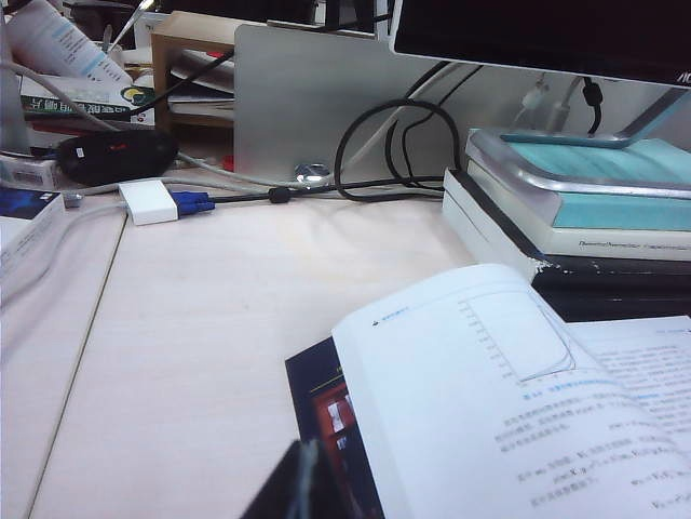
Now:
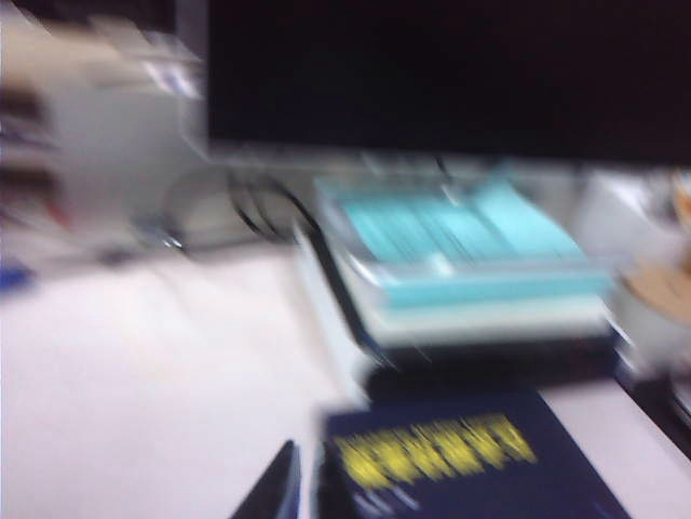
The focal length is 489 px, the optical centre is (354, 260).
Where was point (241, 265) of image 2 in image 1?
[388, 207]
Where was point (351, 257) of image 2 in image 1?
[521, 173]
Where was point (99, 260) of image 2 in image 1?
[266, 195]
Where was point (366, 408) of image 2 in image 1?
hidden
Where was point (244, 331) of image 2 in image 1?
[402, 255]
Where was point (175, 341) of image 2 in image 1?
[342, 257]
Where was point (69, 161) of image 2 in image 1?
[246, 103]
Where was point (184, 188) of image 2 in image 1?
[339, 133]
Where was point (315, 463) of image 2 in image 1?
hidden
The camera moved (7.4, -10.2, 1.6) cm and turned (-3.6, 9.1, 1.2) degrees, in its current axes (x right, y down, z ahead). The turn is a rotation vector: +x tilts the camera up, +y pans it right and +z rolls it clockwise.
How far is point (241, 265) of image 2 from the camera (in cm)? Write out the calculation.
Same point in image 1: (388, 207)
Lens distortion: small
Without the rotation = (388, 207) rotated by (3.6, -9.1, -1.2) degrees = (309, 176)
Disparity in y = 176 − 265 = -89 px
Pixels from centre = 176 − 260 = -84 px
Depth = (focal length × move down − pixels from centre × move ahead) ÷ disparity = (489 × (-10.2) − (-84) × 1.6) ÷ (-89) = (-4987.8 − (-134.4)) ÷ (-89) = -4853.4 ÷ (-89) = 54.5 cm
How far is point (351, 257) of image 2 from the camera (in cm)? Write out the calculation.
Same point in image 1: (521, 173)
Lens distortion: small
Without the rotation = (521, 173) rotated by (3.6, -9.1, -1.2) degrees = (438, 142)
Disparity in y = 142 − 257 = -115 px
Pixels from centre = 142 − 260 = -118 px
Depth = (focal length × move down − pixels from centre × move ahead) ÷ disparity = (489 × (-10.2) − (-118) × 1.6) ÷ (-115) = (-4987.8 − (-188.8)) ÷ (-115) = -4799 ÷ (-115) = 41.7 cm
